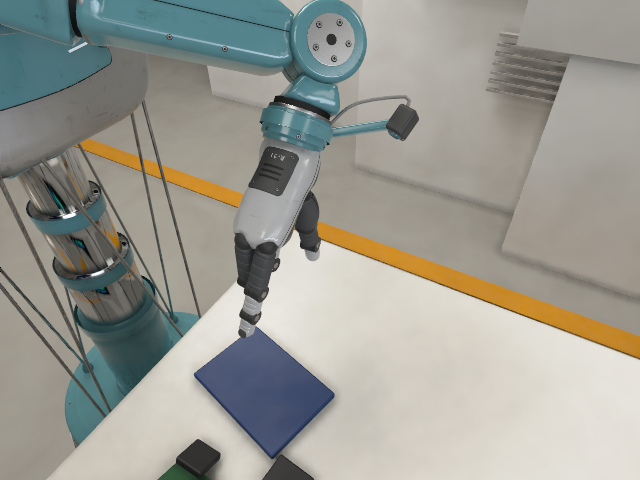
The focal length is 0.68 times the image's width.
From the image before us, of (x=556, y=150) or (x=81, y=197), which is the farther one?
(x=556, y=150)

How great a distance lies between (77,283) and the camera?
2.788ft

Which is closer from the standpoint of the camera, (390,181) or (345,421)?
(345,421)

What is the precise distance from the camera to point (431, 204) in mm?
2177

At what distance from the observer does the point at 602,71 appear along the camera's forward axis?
4.387ft

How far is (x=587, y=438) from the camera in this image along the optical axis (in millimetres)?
437

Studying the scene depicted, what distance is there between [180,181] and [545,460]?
2.201 metres

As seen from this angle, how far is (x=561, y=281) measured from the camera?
1.792 meters

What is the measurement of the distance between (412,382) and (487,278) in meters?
1.448

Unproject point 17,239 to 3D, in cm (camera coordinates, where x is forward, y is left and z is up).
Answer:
(202.6, 138.2, 0.2)

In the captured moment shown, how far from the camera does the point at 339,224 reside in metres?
2.074

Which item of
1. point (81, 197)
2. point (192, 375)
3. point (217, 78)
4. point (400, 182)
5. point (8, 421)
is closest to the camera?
point (192, 375)

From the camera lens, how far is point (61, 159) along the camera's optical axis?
0.724m

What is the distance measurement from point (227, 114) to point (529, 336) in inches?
106.65

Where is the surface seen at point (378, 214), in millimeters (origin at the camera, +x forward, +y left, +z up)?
(2125, -280, 122)

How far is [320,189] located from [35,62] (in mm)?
1764

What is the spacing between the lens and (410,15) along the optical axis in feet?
5.936

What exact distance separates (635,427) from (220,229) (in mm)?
1808

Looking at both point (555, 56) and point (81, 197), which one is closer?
point (81, 197)

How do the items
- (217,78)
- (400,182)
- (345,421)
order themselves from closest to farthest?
1. (345,421)
2. (400,182)
3. (217,78)

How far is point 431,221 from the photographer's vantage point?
2.081 m

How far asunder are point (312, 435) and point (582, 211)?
1557mm

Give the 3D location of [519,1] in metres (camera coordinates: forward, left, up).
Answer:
(1.592, -0.717, 0.857)
